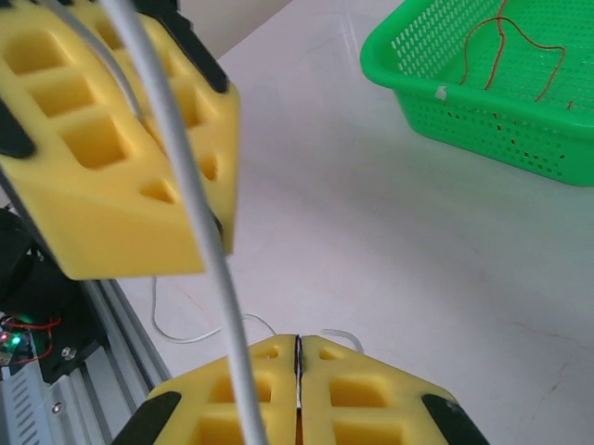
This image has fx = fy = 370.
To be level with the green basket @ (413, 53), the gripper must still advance 35.0 centimetres.
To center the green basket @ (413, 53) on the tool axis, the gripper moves 11.9 centimetres to the right and 6.0 centimetres up.
